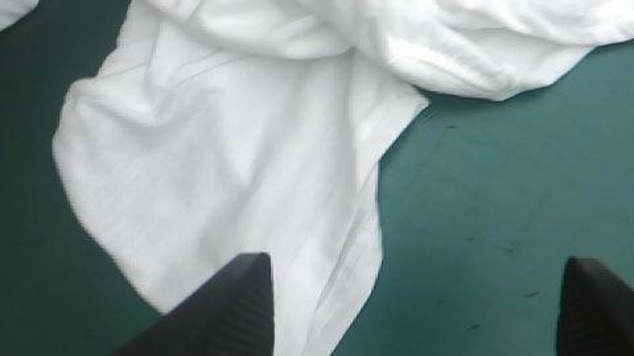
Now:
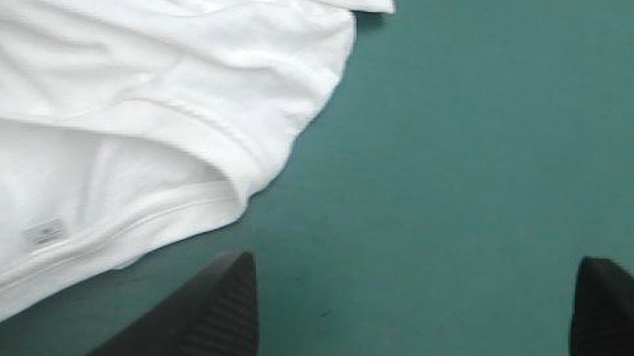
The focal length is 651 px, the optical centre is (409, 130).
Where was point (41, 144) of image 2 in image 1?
[304, 58]
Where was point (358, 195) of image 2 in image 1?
[605, 174]
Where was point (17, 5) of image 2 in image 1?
out of view
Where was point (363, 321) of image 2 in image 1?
hidden
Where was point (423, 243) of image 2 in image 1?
out of view
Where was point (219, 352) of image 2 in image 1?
on the gripper
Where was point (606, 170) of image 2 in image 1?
out of view
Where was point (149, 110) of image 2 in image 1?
[406, 42]
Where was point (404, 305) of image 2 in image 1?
out of view
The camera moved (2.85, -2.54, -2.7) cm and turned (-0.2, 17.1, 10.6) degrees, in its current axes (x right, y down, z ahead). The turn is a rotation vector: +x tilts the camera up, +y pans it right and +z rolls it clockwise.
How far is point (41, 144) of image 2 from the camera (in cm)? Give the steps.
Match in image 1: (304, 58)
Lens distortion: small
With the camera's turn undone = (304, 58) rotated by (0.2, -17.1, -10.6) degrees = (75, 90)
Shift in y = 90 - 144 = -54 px
Pixels from centre = 90 - 130 = -40 px
Depth = (focal length * move down - pixels from centre * move ahead) / shift = (651 * (-2.54) - (-40) * (-2.7)) / (-54) = (-1653.54 - 108) / (-54) = -1761.54 / (-54) = 32.6 cm
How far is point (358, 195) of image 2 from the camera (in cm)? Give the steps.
Match in image 1: (605, 174)
Lens distortion: small
With the camera's turn undone = (605, 174) rotated by (0.2, -17.1, -10.6) degrees = (410, 152)
Shift in x = 410 - 358 = 52 px
Pixels from centre = 410 - 409 = 1 px
Depth = (focal length * move right - pixels from centre * move ahead) / shift = (651 * 2.85 - 1 * (-2.7)) / 52 = (1855.35 - (-2.7)) / 52 = 1858.05 / 52 = 35.7 cm
